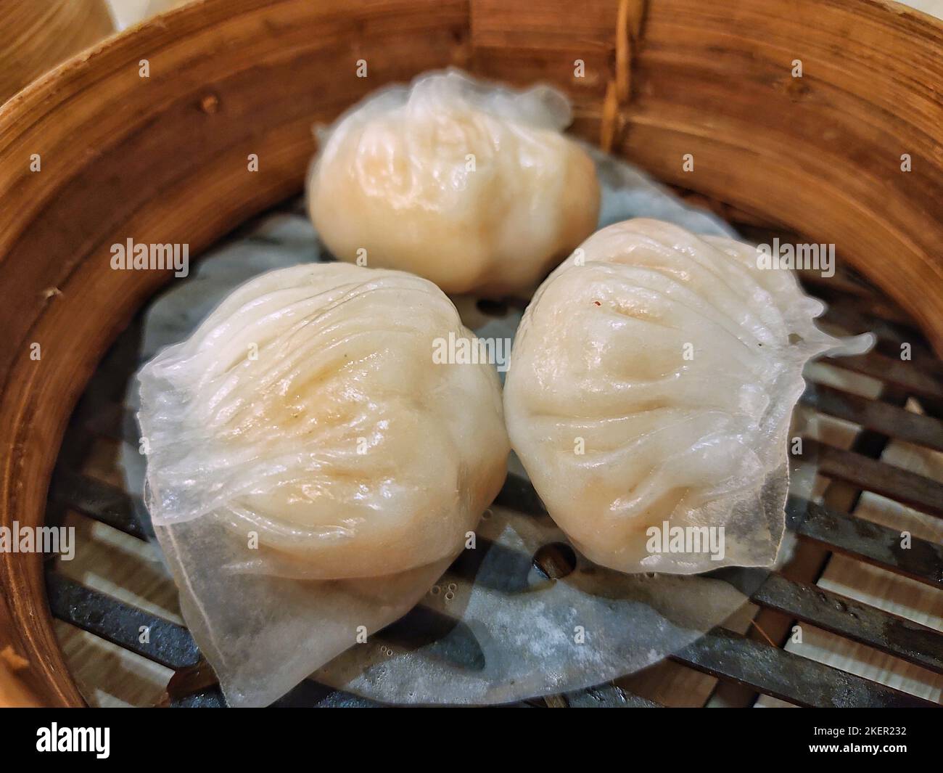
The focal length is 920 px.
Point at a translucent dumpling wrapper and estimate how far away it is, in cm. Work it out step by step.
Pixel: (316, 464)
Edges: (229, 701), (387, 271)
Span in pixels = sqrt((387 - 229)^2 + (701 - 271)^2) = 458 px
Physical span ≈ 6.0 cm
Distance from the camera = focal length * physical span / span in pixels = 920 * 6.0 / 458 = 12.1 cm
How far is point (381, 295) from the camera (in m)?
0.127
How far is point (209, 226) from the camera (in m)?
0.160
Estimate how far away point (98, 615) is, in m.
0.125
